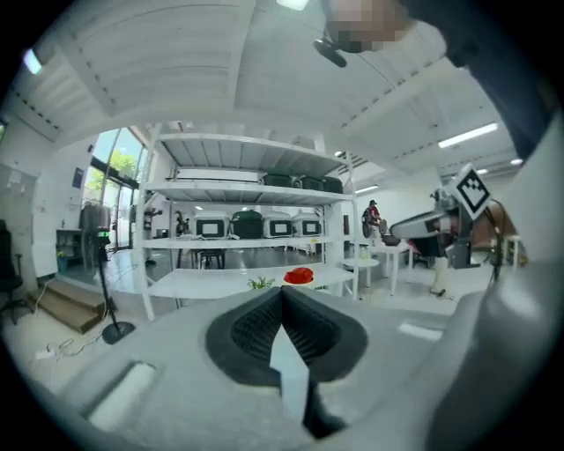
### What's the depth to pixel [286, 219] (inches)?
approx. 50.4 inches

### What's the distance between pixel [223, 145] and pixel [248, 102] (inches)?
approx. 38.7 inches

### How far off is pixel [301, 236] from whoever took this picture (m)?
approx. 1.258 meters

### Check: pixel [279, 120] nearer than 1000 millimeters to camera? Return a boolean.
false

